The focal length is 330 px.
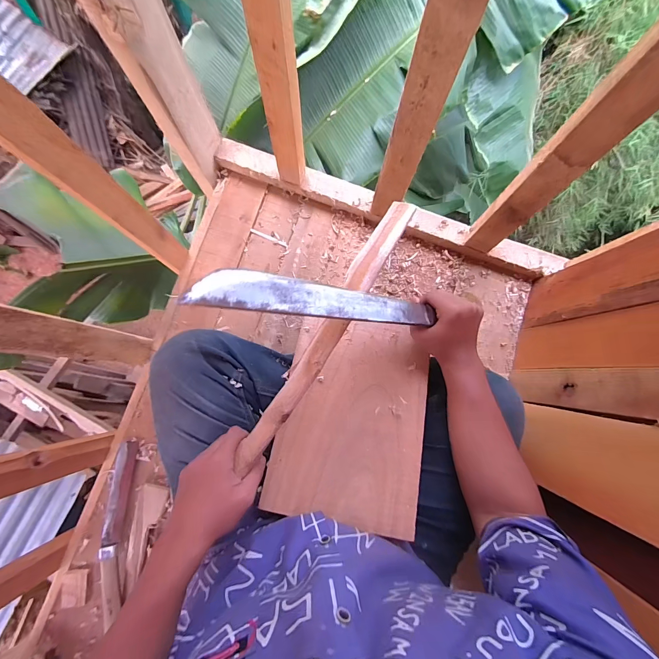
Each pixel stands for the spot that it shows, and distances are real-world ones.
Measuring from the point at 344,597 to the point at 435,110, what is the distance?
1.721 feet

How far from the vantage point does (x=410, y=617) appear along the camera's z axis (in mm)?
270

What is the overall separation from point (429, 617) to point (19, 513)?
1.790m

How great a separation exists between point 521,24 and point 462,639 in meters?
1.541

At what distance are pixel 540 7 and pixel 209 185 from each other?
3.902 feet

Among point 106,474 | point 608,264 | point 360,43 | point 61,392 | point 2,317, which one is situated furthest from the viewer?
point 61,392

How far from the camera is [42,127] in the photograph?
34.0 centimetres

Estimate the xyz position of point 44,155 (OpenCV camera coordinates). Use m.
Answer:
(-0.308, -0.188, 0.352)

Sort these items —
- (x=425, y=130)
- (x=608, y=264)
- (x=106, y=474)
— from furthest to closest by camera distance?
(x=106, y=474), (x=608, y=264), (x=425, y=130)

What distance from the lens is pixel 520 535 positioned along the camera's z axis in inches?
13.94

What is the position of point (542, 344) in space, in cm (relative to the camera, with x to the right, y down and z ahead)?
(38.6, 2.8, 59.0)

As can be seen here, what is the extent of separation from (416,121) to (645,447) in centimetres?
46.8

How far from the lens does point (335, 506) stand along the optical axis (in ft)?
1.390

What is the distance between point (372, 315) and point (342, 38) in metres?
1.184

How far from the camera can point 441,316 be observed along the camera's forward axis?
425mm

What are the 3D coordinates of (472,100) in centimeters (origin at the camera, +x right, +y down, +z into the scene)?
(53.2, -85.6, 121.4)

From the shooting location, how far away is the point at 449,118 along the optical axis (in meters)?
1.682

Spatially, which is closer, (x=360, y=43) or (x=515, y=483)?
(x=515, y=483)

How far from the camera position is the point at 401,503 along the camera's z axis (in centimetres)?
43.2

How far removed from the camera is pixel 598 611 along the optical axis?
261 mm

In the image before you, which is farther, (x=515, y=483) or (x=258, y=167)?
(x=258, y=167)

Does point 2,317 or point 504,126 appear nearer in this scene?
point 2,317

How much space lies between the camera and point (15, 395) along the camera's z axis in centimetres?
149.4
